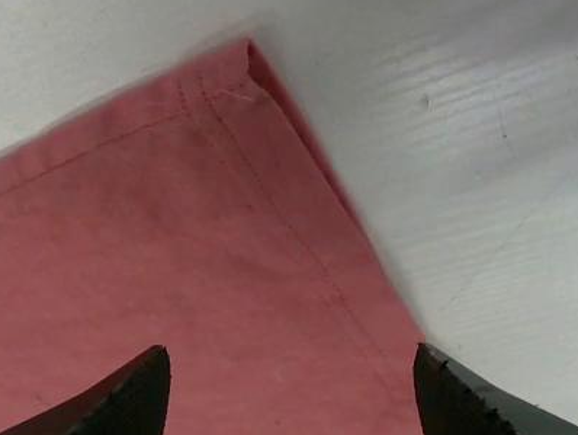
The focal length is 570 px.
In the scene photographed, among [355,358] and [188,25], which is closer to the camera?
[188,25]

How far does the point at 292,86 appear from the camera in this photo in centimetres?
15.6

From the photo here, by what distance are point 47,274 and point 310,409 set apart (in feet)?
0.367

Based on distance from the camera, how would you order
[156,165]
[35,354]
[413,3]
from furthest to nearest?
[35,354], [156,165], [413,3]

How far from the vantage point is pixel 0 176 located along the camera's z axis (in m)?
0.168

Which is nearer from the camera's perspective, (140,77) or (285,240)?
(140,77)

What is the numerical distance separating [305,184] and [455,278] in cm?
6.3

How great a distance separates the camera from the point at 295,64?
0.502 ft

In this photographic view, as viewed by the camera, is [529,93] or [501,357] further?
[501,357]

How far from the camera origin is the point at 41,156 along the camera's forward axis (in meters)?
0.165

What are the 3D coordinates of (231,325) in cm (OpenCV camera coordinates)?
(-2.0, 3.8, 19.8)

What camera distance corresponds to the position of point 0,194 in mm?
170

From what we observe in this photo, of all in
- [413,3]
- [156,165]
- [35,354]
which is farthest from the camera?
[35,354]

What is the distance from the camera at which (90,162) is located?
165 mm

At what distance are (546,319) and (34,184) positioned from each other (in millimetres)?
178

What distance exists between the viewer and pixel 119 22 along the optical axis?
0.146 metres

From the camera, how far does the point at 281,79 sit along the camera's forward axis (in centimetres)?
15.5

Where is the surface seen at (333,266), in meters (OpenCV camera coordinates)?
(0.015, 0.017, 0.188)

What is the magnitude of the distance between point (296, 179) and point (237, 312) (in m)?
0.054

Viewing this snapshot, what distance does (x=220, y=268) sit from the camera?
0.187 meters

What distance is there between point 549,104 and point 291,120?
2.81 inches

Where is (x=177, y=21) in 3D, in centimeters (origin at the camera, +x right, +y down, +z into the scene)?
(-2.7, -4.8, 14.6)

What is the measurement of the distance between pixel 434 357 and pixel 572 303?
97 mm
